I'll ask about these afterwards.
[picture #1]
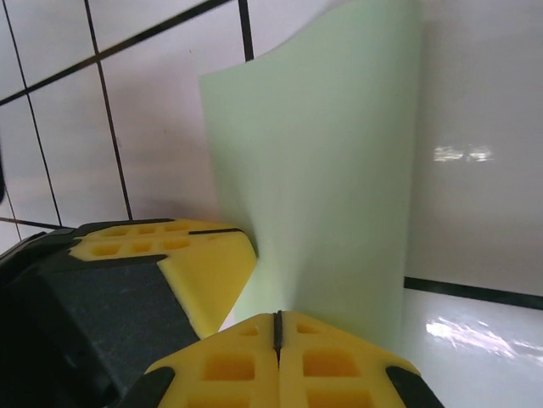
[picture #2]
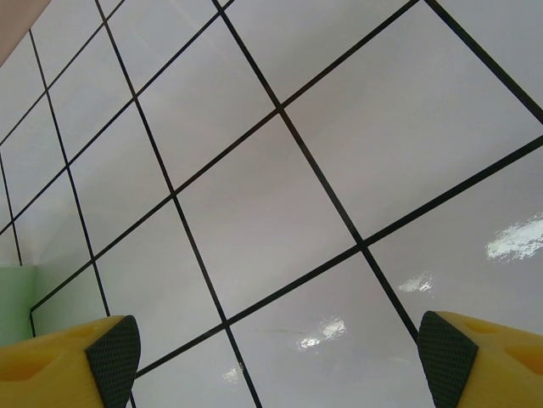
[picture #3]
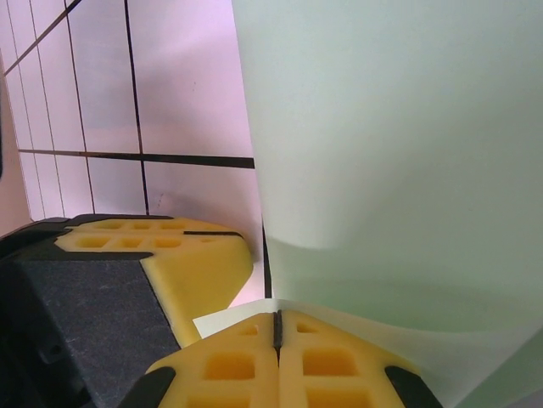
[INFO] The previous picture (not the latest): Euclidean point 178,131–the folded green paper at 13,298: 22.0 cm.
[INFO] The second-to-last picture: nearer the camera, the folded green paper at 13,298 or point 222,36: Point 222,36.
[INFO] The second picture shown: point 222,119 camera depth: 23.4 cm.
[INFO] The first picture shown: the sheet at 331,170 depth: 11.0 cm.
